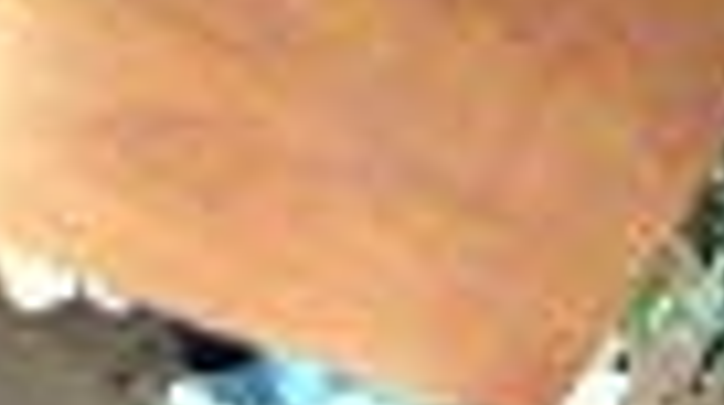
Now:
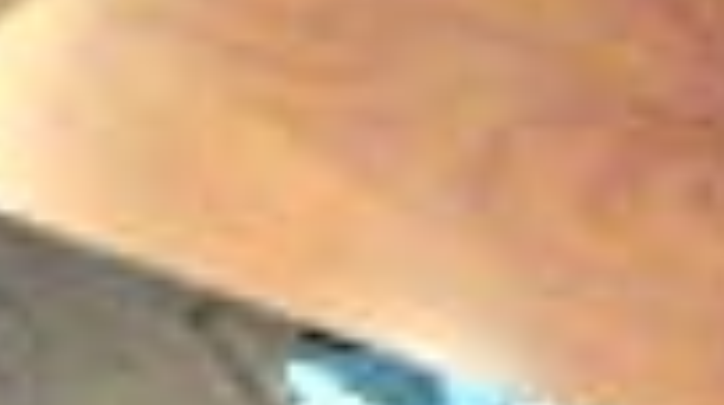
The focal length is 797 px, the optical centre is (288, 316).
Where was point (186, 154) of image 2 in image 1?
[31, 196]
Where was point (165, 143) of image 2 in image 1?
[19, 191]
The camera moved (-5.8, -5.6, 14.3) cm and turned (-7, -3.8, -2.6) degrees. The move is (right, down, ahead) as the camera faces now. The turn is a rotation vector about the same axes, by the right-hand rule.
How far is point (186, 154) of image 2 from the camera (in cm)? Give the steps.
Same point in image 1: (31, 196)
Lens distortion: too large to triangulate
Depth by eye ≈ 16.7 cm
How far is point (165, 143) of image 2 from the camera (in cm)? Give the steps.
Same point in image 1: (19, 191)
Lens distortion: too large to triangulate
Depth by eye ≈ 16.4 cm
